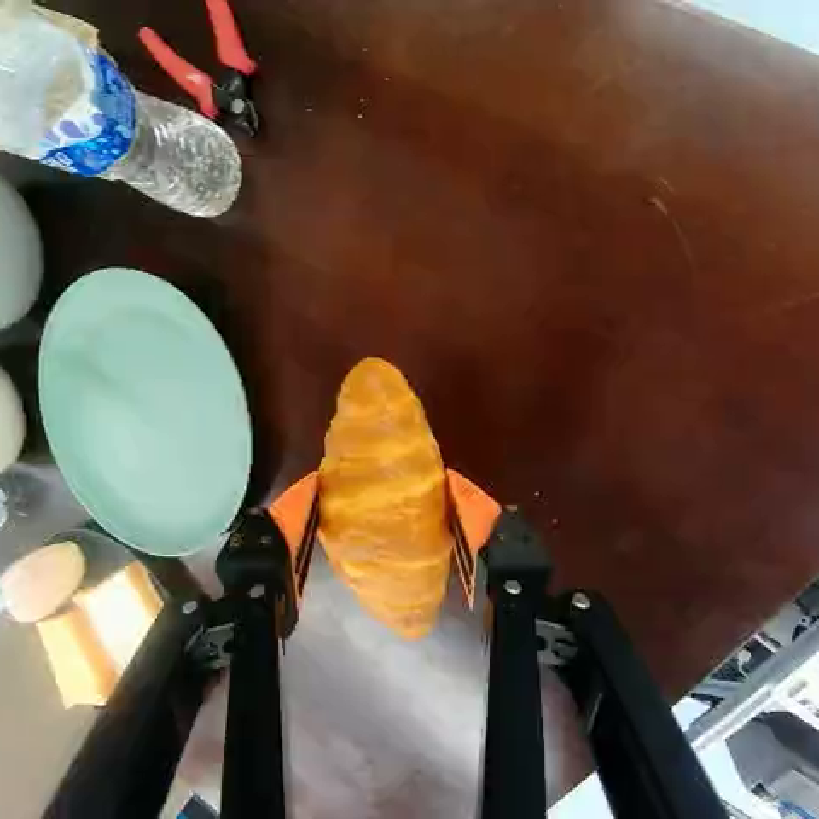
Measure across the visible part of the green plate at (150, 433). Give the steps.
Physical span: about 25.1 cm
Endpoints: (109, 269), (181, 557)
Apparent span = sqrt((181 - 109)^2 + (557 - 269)^2) = 297 px
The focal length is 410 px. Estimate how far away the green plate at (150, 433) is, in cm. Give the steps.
Distance = focal length * physical span / apparent span = 410 * 25.1 / 297 = 34.6 cm
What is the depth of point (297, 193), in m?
0.275
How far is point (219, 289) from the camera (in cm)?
31.5
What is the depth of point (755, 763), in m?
0.505
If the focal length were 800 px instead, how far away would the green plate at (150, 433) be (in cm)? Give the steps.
Distance = focal length * physical span / apparent span = 800 * 25.1 / 297 = 67.6 cm
